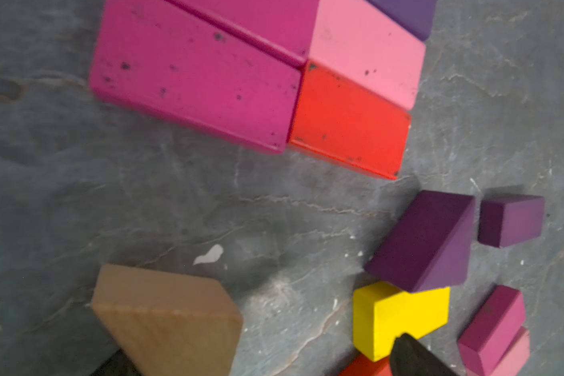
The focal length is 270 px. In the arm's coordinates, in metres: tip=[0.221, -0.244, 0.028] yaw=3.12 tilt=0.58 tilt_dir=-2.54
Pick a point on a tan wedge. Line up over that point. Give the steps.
Tan wedge: pixel (174, 333)
Where the gripper would land: (246, 314)
Error right in the picture ~ -0.032 m
Error up in the picture ~ 0.020 m (as if seen from straight overhead; perspective puts the point's pixel below the landing spot)
Picture right, in the arm's axes = (cos(yaw), sin(yaw)) = (cos(3.12), sin(3.12)) = (-1.000, 0.022)
Picture up, in the arm's axes = (-sin(yaw), cos(yaw)) = (-0.022, -1.000)
Move = error right * picture right + error up * picture up = -0.032 * (-1.000, 0.022) + 0.020 * (-0.022, -1.000) = (0.032, -0.021) m
Goal = tip + move = (0.221, -0.244) + (0.032, -0.021) = (0.253, -0.265) m
Distance to move = sqrt(0.032**2 + (-0.021)**2) = 0.038 m
Lined up before the move (within 0.02 m)? 0.038 >= 0.02, so no
